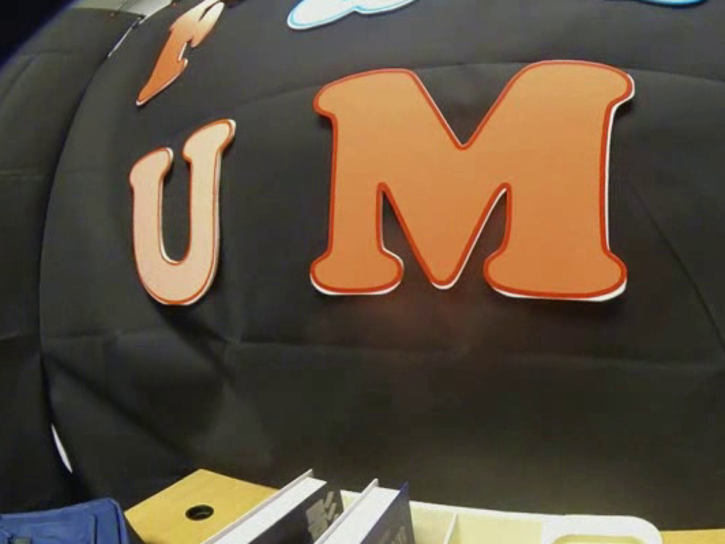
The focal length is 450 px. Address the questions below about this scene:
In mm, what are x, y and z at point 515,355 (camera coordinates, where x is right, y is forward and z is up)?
(153, 424, -92)

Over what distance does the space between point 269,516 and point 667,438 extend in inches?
16.22

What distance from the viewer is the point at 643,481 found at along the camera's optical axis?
0.385 m

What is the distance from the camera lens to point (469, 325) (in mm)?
439

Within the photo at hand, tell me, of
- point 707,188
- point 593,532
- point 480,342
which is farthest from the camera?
point 480,342

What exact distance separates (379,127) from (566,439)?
429mm

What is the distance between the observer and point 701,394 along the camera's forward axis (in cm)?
34.2

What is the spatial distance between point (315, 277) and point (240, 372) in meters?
0.214

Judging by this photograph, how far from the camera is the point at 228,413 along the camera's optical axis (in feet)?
2.160

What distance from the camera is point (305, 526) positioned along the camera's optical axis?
26.9cm

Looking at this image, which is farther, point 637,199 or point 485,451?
point 485,451

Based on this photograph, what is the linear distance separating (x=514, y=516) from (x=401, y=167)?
1.224 ft

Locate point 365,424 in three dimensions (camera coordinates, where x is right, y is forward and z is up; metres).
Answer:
(-0.001, 0.528, -0.209)

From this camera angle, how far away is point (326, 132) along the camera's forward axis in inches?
19.03

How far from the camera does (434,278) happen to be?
44.0 cm

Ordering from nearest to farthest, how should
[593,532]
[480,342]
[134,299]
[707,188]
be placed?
[593,532] < [707,188] < [480,342] < [134,299]

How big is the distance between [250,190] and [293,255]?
0.116 metres

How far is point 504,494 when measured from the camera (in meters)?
0.463

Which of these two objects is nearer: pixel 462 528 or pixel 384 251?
pixel 462 528

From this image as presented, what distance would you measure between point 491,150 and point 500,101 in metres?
0.059

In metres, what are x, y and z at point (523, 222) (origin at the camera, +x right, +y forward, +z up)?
(0.141, 0.390, 0.055)

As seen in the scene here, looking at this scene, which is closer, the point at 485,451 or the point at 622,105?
the point at 622,105

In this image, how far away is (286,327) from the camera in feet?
1.780
